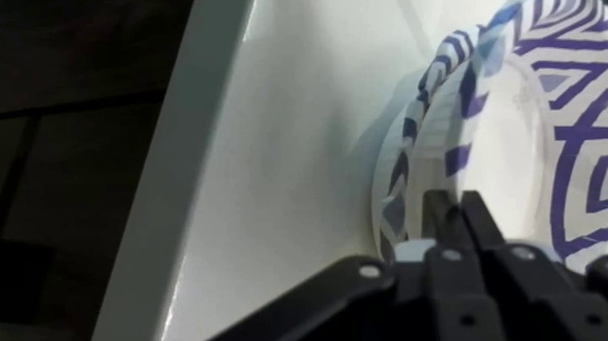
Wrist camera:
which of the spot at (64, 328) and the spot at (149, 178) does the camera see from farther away spot at (64, 328)
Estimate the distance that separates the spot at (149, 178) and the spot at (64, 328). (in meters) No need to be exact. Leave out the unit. 0.08
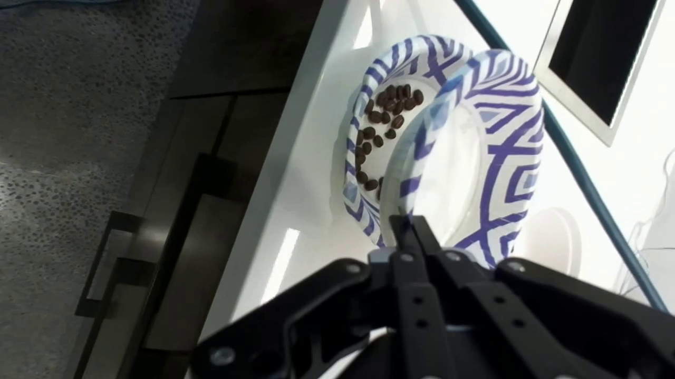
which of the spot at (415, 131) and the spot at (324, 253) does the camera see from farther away spot at (324, 253)
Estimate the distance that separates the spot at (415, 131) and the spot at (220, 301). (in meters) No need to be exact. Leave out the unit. 0.19
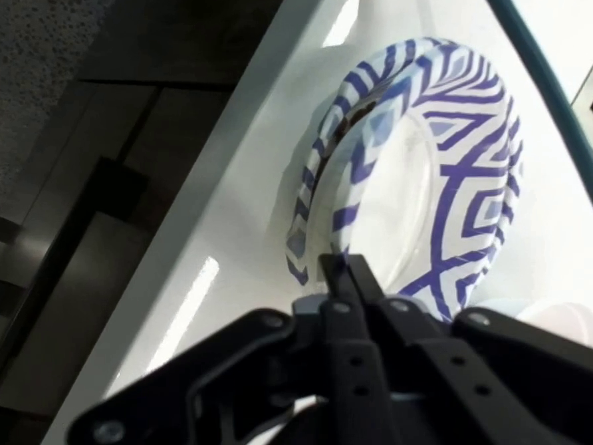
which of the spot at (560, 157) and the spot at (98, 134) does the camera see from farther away spot at (98, 134)
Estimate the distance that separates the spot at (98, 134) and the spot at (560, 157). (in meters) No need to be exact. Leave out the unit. 0.42
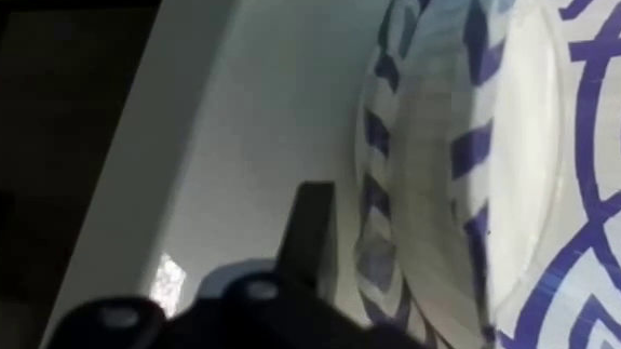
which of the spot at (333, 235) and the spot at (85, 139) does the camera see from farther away spot at (85, 139)
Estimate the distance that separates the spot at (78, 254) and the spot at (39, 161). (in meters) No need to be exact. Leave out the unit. 0.07
